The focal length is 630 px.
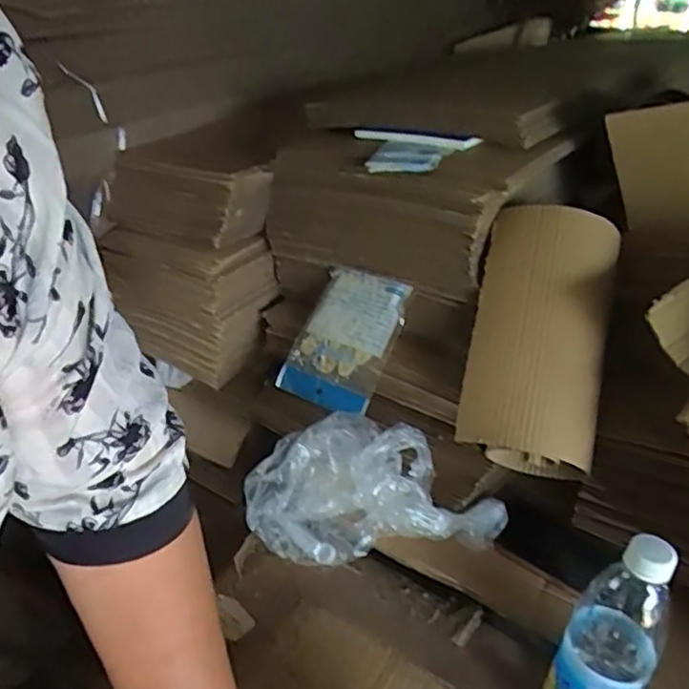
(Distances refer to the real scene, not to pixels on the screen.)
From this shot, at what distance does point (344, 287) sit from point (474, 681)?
45.8 cm

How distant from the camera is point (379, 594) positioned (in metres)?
0.67

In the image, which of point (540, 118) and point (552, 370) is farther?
point (540, 118)

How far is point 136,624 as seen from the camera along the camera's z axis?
1.284 feet

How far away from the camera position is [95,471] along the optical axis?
0.34 metres

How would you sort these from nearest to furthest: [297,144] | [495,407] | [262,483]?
[495,407]
[262,483]
[297,144]

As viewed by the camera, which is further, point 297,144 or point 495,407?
point 297,144

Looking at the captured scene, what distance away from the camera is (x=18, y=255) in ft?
0.83

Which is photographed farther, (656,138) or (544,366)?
(656,138)

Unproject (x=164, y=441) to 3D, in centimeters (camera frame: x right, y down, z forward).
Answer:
(-11.2, 6.0, 39.5)

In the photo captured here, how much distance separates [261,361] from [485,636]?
0.45 m

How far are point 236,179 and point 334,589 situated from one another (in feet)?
1.79

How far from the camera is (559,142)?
2.502ft

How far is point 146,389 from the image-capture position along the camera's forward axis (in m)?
0.39

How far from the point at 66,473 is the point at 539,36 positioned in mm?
1890

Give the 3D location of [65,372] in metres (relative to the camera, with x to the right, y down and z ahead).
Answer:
(-0.134, 0.014, 0.305)

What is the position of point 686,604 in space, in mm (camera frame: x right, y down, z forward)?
(324, 246, 601)

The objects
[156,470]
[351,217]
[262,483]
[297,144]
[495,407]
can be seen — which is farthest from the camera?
[297,144]

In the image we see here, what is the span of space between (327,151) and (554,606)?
61.7 centimetres

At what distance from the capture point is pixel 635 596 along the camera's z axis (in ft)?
1.63

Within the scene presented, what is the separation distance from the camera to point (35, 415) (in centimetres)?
30.0

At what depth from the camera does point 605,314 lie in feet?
2.23

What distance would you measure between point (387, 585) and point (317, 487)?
0.419ft
